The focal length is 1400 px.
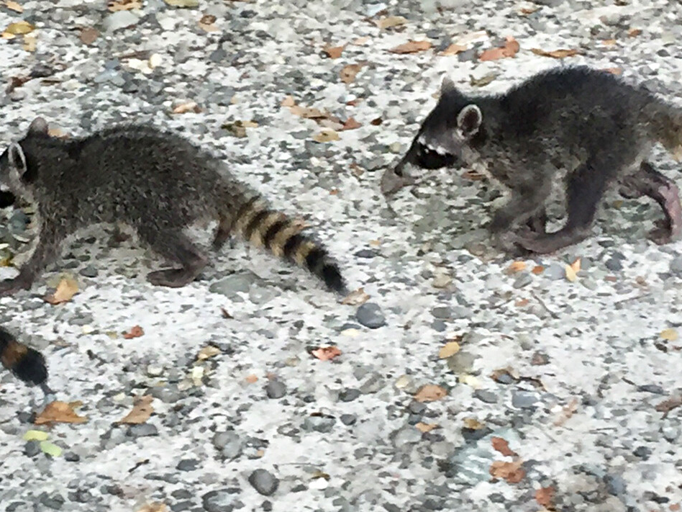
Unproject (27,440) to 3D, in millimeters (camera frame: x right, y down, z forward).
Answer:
(-890, 525, 3919)

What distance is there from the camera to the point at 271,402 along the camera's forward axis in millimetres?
4119

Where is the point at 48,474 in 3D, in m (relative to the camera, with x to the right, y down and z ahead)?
(-0.81, 0.61, 3.82)

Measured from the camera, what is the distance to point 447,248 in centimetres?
480

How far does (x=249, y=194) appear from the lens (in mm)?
4529

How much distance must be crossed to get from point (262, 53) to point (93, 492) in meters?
2.52

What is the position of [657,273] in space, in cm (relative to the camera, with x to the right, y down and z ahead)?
(102, 6, 470)

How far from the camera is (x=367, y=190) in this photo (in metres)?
5.05

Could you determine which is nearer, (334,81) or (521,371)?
(521,371)

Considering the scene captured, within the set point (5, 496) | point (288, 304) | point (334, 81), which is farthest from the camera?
point (334, 81)

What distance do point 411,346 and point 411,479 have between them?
571 mm

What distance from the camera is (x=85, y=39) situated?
5817 mm

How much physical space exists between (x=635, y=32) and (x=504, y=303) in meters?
1.99

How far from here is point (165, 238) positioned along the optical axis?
4.43 m

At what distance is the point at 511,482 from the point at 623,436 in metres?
0.38

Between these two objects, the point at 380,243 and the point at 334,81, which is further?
the point at 334,81

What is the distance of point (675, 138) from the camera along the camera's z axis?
4.65 meters

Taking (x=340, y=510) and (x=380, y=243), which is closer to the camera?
(x=340, y=510)

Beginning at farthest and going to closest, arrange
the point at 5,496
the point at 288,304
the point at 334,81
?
the point at 334,81, the point at 288,304, the point at 5,496

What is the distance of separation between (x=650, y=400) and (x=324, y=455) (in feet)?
3.23

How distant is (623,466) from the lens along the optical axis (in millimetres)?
3981

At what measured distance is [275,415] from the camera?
4.08 metres

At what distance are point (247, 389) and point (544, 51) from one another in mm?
2428
